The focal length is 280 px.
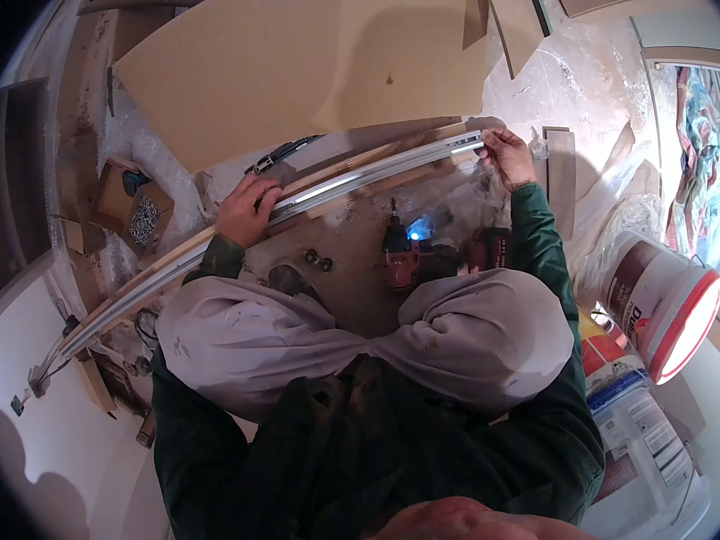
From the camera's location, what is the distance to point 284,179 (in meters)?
0.51

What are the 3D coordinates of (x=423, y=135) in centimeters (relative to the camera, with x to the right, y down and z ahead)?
(10.4, -22.8, 42.1)

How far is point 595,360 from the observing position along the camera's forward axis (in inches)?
14.60

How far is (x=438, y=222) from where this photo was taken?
1.731 ft

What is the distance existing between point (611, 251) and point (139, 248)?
1.20 metres

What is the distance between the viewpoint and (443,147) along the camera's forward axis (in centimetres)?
42.5

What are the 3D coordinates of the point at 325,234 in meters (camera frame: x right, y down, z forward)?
(-0.072, -0.072, 0.565)

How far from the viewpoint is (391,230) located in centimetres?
52.6

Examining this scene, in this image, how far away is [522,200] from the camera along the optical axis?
1.259ft

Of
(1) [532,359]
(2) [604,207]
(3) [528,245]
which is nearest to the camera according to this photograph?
(1) [532,359]

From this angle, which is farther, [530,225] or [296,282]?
[296,282]

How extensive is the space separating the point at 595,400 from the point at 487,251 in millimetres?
355

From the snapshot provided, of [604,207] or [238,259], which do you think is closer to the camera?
[238,259]

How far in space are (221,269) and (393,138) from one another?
1.226 feet

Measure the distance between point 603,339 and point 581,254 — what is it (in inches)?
9.05

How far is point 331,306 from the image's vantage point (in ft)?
2.06

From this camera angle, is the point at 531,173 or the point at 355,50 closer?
the point at 355,50

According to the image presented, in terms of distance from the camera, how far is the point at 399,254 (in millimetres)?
506

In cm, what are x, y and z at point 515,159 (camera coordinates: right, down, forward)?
(24.9, -18.1, 37.3)

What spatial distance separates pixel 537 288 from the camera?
22.3 cm

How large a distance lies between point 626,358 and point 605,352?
5.8 centimetres

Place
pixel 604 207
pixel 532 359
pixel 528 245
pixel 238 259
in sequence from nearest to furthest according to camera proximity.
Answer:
pixel 532 359 < pixel 528 245 < pixel 238 259 < pixel 604 207

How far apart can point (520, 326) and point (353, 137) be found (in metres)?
0.43
